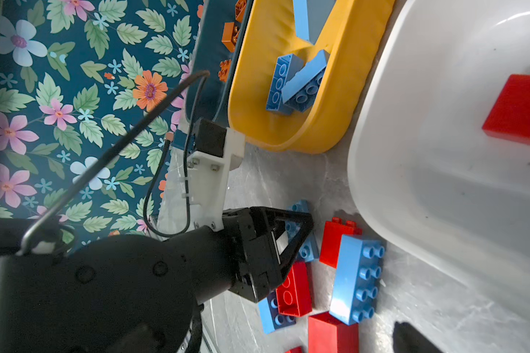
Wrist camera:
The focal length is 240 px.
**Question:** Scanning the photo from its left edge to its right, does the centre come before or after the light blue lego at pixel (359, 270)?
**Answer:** Before

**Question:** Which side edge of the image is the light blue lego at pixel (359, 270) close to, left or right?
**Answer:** Right

